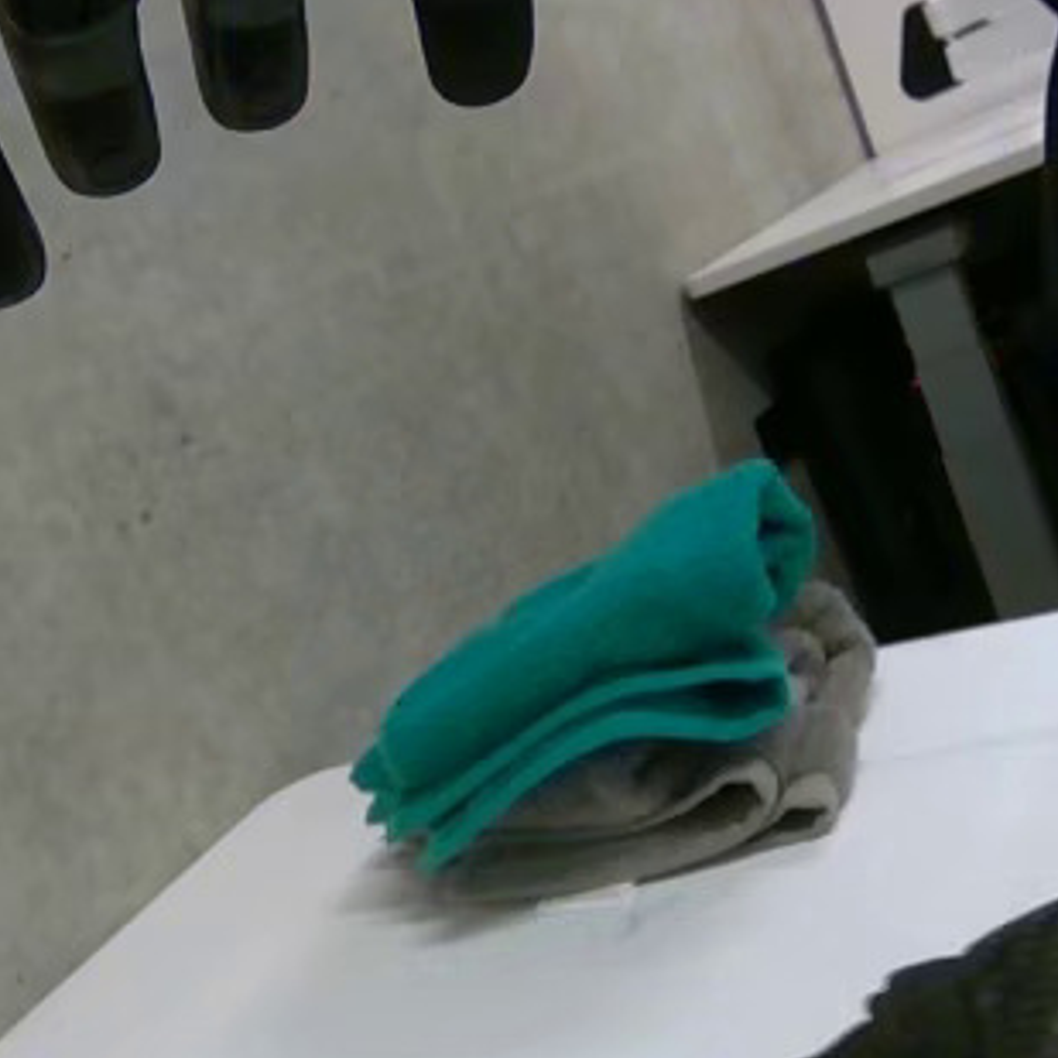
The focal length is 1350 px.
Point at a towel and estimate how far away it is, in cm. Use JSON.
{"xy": [641, 645], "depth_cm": 54.7}
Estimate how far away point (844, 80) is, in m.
2.464
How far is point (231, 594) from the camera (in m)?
0.952
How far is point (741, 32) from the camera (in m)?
2.129
